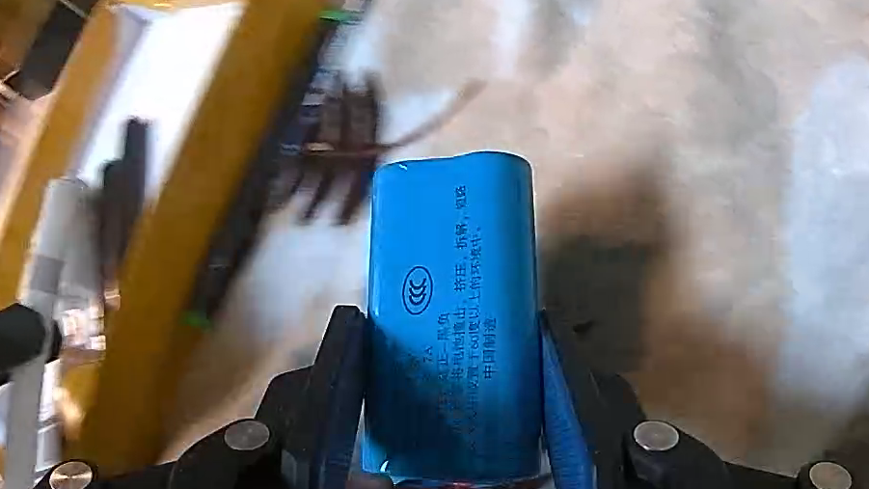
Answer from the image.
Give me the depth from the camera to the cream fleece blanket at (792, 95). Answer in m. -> 0.139 metres or so.
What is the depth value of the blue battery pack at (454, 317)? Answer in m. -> I'd estimate 0.106 metres.
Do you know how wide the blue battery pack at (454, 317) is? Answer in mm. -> About 33 millimetres across.
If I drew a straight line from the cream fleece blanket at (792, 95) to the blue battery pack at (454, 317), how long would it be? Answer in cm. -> Close to 10.8 centimetres.
